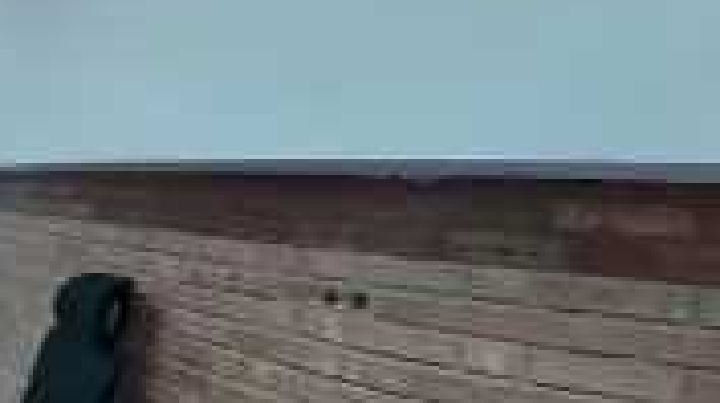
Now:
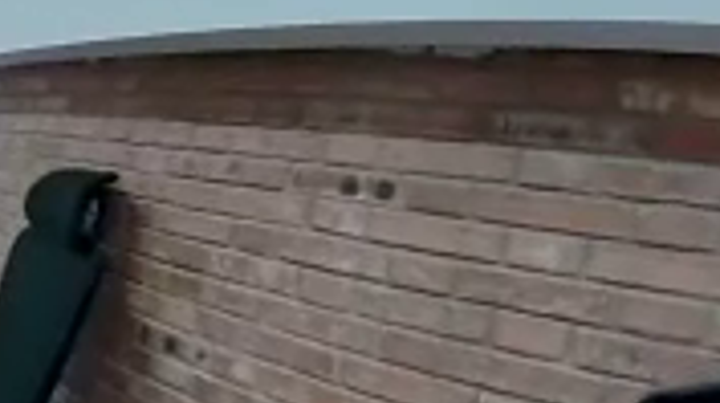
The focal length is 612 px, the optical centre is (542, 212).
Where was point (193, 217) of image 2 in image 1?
[201, 321]
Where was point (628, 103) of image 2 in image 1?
[560, 224]
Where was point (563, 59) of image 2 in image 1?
[505, 184]
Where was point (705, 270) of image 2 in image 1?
[629, 374]
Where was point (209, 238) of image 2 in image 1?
[214, 340]
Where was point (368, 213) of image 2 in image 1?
[346, 322]
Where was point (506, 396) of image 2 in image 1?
out of view
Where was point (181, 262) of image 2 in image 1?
[190, 360]
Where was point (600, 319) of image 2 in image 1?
out of view
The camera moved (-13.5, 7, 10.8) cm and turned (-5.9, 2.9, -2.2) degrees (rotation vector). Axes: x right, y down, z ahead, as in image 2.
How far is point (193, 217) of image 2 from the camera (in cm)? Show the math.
Same point in image 1: (201, 321)
Lens distortion: too large to triangulate
Estimated depth ≈ 109.7 cm
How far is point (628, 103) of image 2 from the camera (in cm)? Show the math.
Same point in image 1: (560, 224)
Lens distortion: small
Corrected for the turn = (560, 224) rotated by (5.9, -2.9, 2.2) degrees = (530, 161)
Parallax in x = 530 - 628 = -98 px
Pixels from centre = 530 - 542 = -12 px
Depth = (focal length · move right - pixels from centre · move ahead) / parallax = (612 · (-13.5) - (-12) · 10.8) / (-98) = (-8262 - (-129.6)) / (-98) = -8132.4 / (-98) = 83.0 cm
